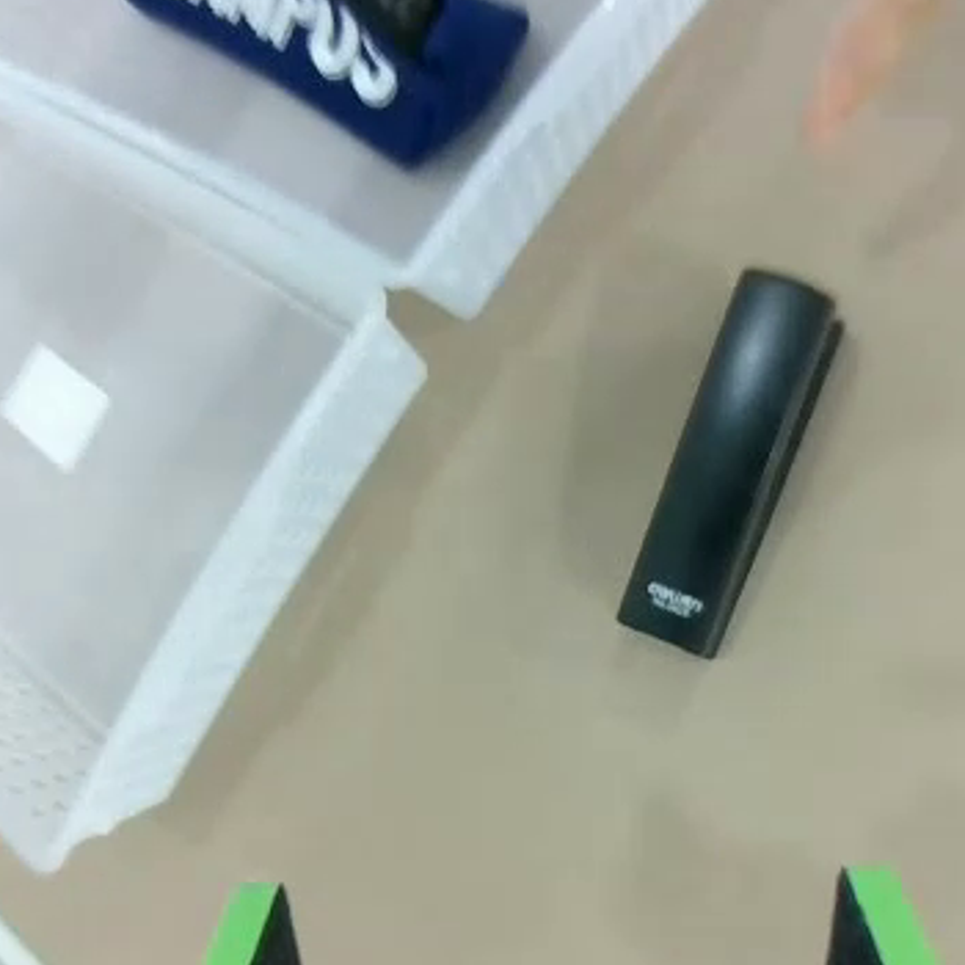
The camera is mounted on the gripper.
Q: is the stapler thinner than 0.06 m across
Answer yes or no.
A: Yes.
Q: How long is the stapler in m? Reply in plain English.
A: I'd put the stapler at 0.110 m.
